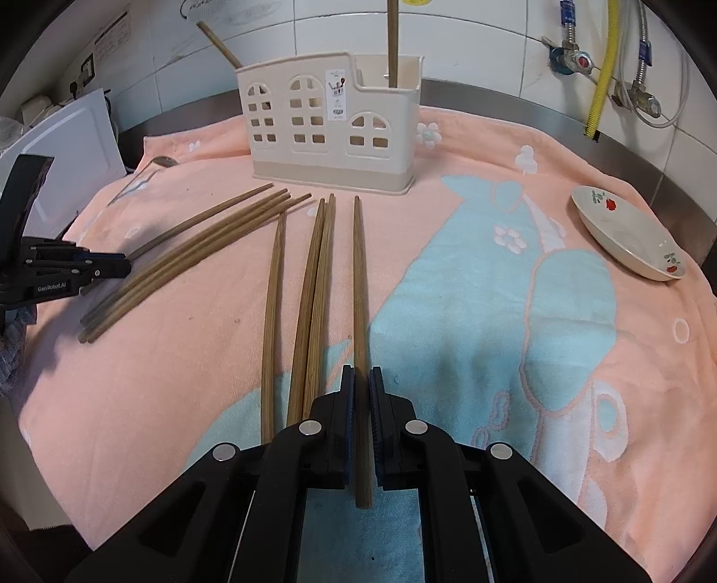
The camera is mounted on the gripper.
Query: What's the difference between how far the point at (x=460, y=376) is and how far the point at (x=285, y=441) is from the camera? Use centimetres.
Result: 6.0 cm
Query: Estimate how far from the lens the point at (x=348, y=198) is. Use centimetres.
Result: 25.4 cm
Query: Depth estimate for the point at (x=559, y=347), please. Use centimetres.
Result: 13.3 cm
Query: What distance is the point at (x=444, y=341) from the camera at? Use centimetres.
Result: 14.2 cm
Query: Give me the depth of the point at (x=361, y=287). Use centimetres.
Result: 17.0 cm
